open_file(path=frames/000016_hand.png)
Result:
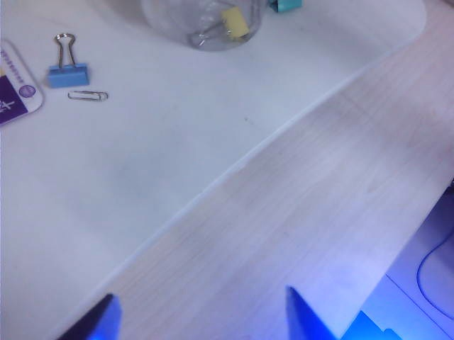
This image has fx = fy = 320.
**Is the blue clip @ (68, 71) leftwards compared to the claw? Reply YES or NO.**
YES.

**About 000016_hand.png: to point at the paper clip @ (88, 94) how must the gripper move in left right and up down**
0.099 metres left, then 0.013 metres up.

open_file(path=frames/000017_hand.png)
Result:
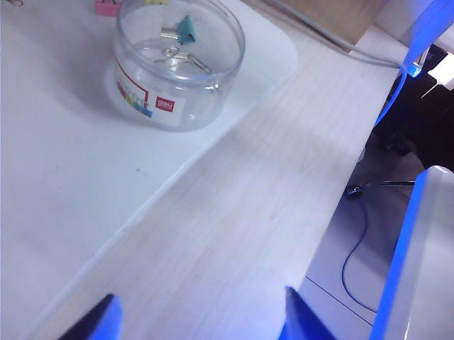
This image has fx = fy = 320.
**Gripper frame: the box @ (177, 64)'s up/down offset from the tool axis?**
0.019 metres up.

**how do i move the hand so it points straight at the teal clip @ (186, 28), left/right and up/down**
0.039 metres left, then 0.047 metres up.

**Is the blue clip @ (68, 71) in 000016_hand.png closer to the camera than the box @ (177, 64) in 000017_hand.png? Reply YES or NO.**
YES.

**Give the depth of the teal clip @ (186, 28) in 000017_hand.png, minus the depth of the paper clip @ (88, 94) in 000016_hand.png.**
0.083 metres.

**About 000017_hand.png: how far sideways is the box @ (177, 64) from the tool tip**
0.047 metres left.

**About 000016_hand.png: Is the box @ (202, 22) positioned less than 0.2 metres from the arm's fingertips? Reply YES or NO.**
NO.

